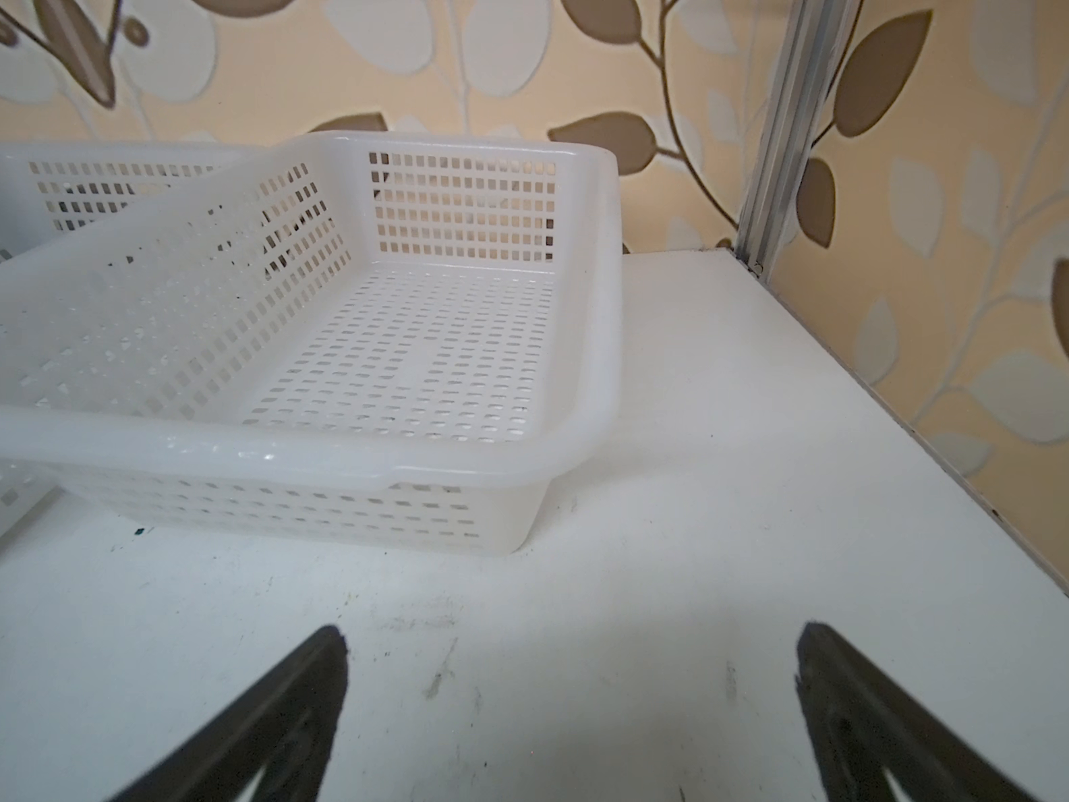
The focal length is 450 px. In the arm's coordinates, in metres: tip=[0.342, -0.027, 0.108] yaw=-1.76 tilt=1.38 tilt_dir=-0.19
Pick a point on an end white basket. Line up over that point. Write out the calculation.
End white basket: pixel (301, 449)
Spot straight below the gripper: (561, 795)
Offset right in the image ≈ -0.074 m
Offset up in the image ≈ 0.047 m
Image right, in the arm's axes = (cos(yaw), sin(yaw)) = (cos(-1.76), sin(-1.76)) = (-0.188, -0.982)
Image up, in the arm's axes = (-sin(yaw), cos(yaw)) = (0.982, -0.188)
Move = offset right × image right + offset up × image up = -0.074 × (-0.188, -0.982) + 0.047 × (0.982, -0.188) = (0.060, 0.064) m
Target = tip + move = (0.342, -0.027) + (0.060, 0.064) = (0.402, 0.037) m
Length of the move = √(0.060² + 0.064²) = 0.088 m
Lined up already (within 0.02 m)? 0.088 ≥ 0.02, so no
